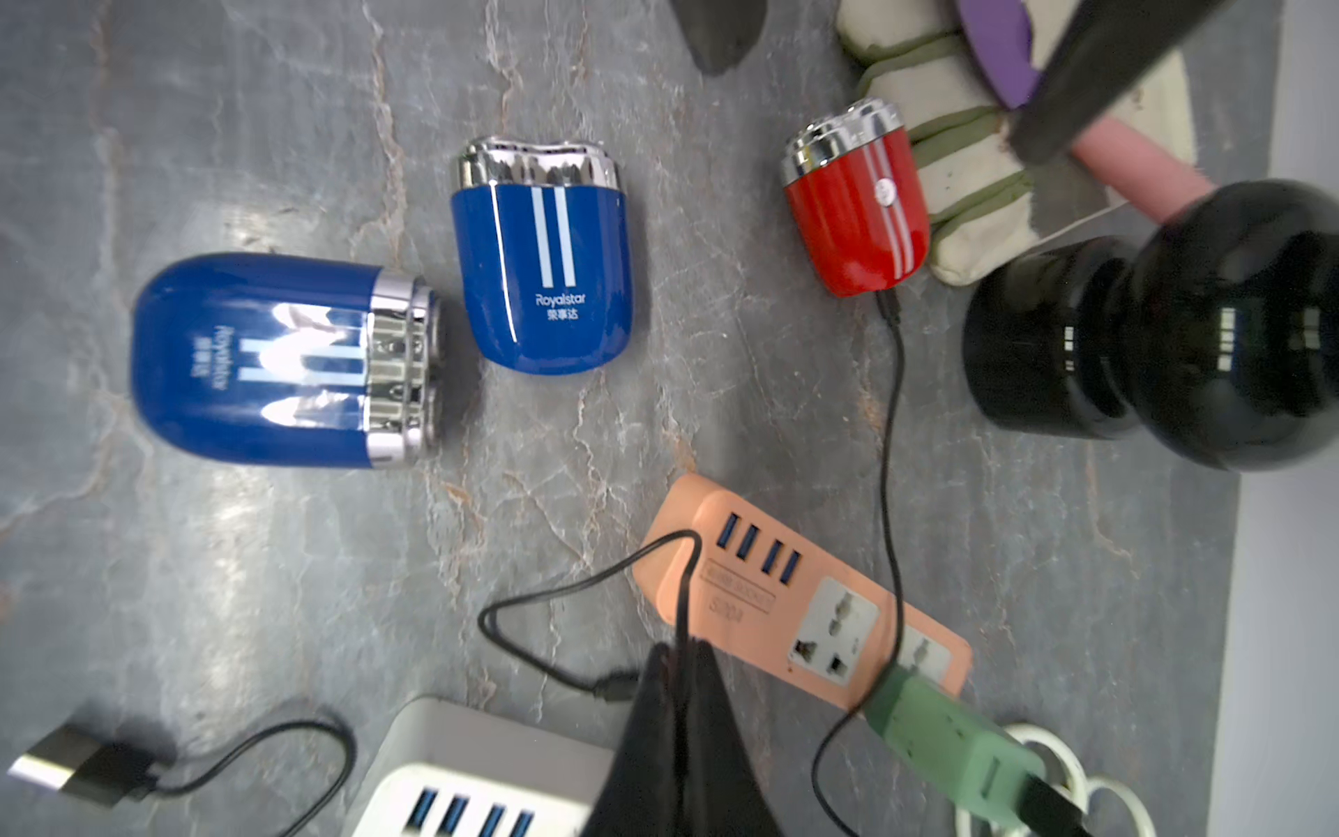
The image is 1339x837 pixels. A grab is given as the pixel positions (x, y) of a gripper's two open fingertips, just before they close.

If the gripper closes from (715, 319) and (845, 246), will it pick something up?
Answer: No

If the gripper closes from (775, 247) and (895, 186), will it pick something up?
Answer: Yes

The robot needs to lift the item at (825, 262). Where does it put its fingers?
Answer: [[829, 104], [852, 315]]

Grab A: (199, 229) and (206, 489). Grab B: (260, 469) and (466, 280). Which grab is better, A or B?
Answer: A

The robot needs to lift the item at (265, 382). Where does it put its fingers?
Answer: [[315, 498], [326, 232]]

